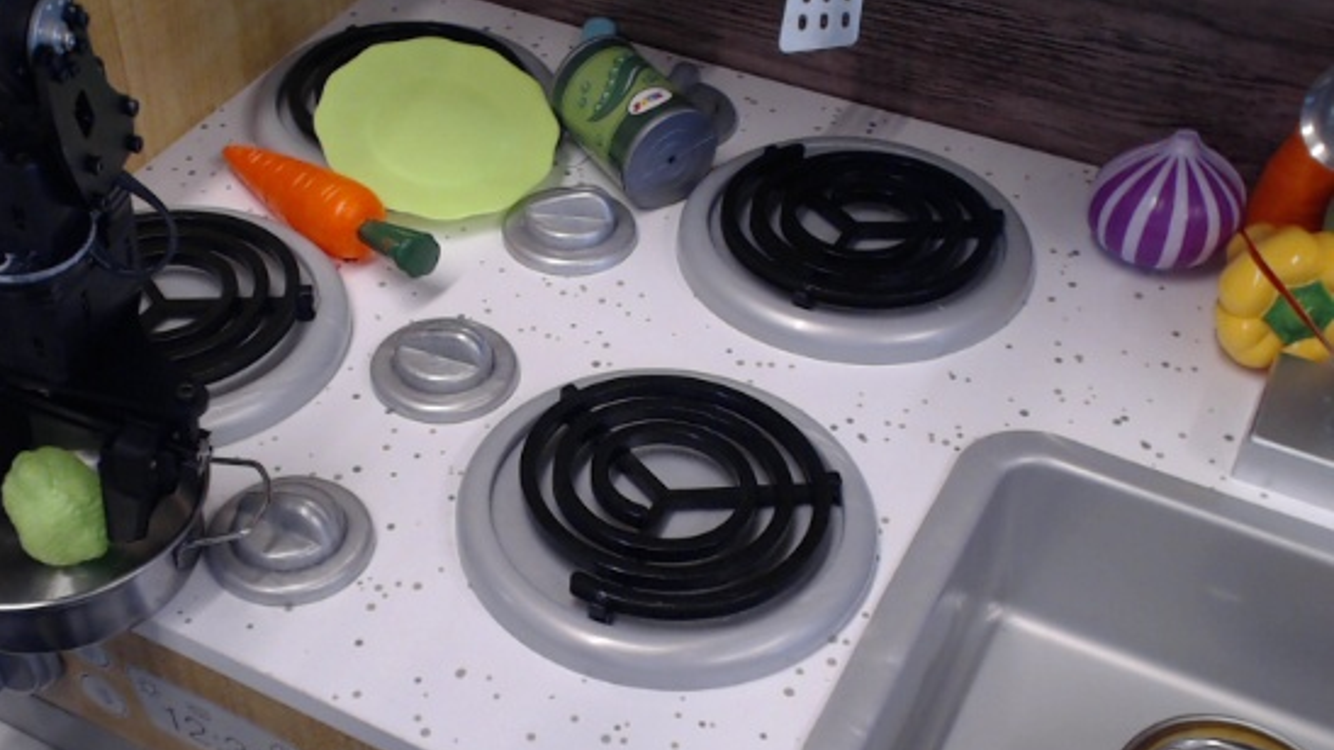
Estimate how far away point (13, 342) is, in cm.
40.6
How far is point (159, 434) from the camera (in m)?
0.427
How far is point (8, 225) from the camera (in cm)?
37.3
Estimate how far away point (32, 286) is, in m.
0.380
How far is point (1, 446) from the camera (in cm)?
47.1
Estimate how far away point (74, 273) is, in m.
0.386
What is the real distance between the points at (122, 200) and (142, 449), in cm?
7.0
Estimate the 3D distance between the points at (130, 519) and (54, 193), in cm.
11.1
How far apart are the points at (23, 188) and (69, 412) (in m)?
0.087
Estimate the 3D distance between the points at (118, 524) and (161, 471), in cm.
2.6
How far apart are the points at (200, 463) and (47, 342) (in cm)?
5.7
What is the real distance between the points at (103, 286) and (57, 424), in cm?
4.9
